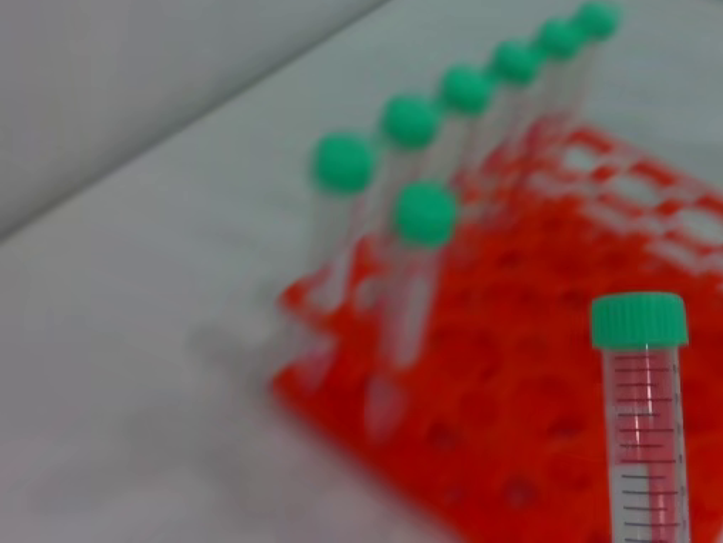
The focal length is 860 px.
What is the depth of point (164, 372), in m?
0.328
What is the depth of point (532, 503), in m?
0.290
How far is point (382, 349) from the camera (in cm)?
29.7
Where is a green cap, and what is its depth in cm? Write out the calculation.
Position in the image: (424, 218)
Endpoints: (394, 215), (457, 215)
Size in pixels = 457 - 394 = 63 px
Real size ≈ 1.9 cm
Distance = focal length × real size / size in pixels = 860 × 1.9 / 63 = 25.9 cm
